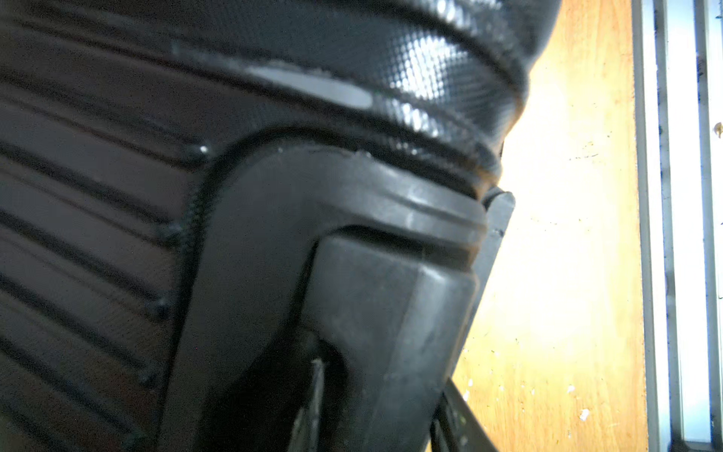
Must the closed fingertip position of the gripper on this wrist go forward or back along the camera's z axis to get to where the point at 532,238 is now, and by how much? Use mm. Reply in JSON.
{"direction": "forward", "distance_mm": 156}

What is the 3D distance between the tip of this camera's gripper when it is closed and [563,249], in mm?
247

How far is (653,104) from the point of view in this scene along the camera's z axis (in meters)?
0.24

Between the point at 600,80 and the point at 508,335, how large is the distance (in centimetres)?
25.0

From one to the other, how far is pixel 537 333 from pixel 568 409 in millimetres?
72

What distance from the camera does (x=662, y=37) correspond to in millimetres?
233

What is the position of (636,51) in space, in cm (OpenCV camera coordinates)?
(25.9, -15.6, 24.0)

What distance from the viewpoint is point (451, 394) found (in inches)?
2.81

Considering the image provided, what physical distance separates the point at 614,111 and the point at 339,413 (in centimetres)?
33.8

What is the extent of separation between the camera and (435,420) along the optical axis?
0.07 m

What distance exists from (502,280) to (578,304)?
0.07m

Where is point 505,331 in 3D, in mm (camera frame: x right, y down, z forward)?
(142, 99, 254)

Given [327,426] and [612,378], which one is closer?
[327,426]

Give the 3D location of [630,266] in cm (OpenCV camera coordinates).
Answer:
(24.9, 3.5, 23.7)

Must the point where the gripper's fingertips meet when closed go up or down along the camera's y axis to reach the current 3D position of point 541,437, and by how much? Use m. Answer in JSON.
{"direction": "down", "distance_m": 0.144}

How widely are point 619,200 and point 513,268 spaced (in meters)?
0.11

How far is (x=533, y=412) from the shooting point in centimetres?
24.9

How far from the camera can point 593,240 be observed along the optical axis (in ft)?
0.80

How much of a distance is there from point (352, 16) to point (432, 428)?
10.1 cm

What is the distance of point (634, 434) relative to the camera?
0.769 feet

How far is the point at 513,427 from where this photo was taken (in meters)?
0.25

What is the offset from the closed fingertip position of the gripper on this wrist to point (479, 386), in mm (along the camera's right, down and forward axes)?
(117, 103, 163)

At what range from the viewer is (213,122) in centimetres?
6.8

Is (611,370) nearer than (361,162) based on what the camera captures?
No
